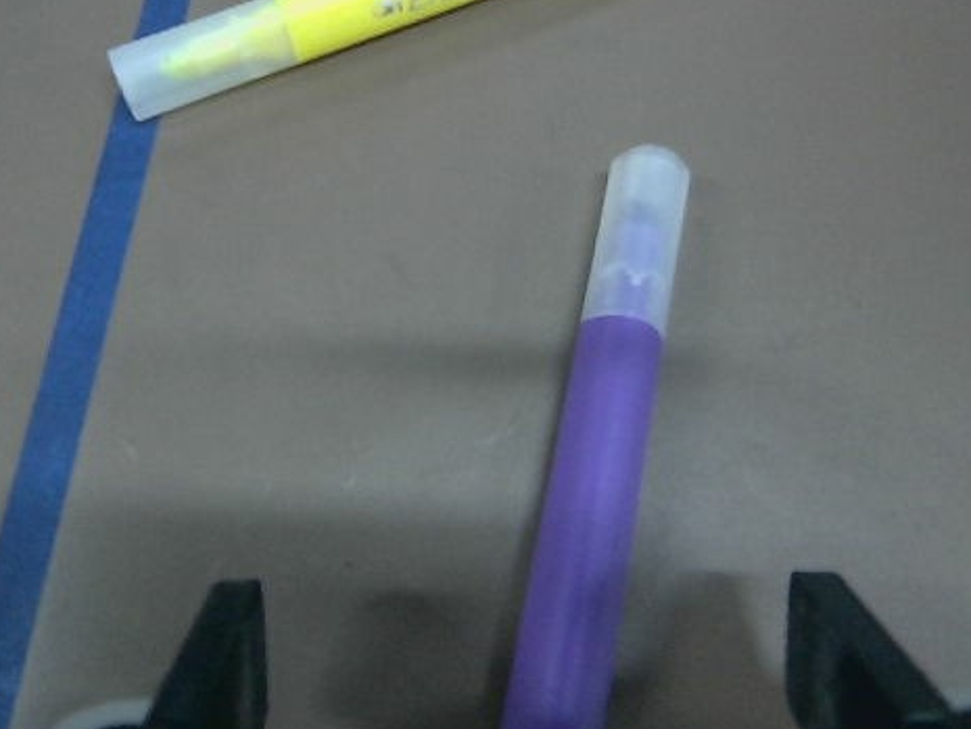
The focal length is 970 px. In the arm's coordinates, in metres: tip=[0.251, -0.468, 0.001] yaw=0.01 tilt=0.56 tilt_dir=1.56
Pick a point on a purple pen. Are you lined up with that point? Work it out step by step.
Purple pen: at (554, 715)
Where the gripper would land: (521, 608)
Offset right in the image: about 0.004 m
Offset up in the image: about -0.016 m
Image right, in the arm's axes = (cos(yaw), sin(yaw)) = (cos(0.01), sin(0.01)) = (1.000, 0.010)
Image up, in the arm's axes = (-sin(yaw), cos(yaw)) = (-0.010, 1.000)
Move = offset right * image right + offset up * image up = 0.004 * (1.000, 0.010) + (-0.016) * (-0.010, 1.000) = (0.004, -0.016) m
Goal = tip + move = (0.251, -0.468) + (0.004, -0.016) = (0.255, -0.484) m
Length of the move = sqrt(0.004^2 + (-0.016)^2) = 0.016 m
Lined up (within 0.02 m)? 0.016 < 0.02, so yes
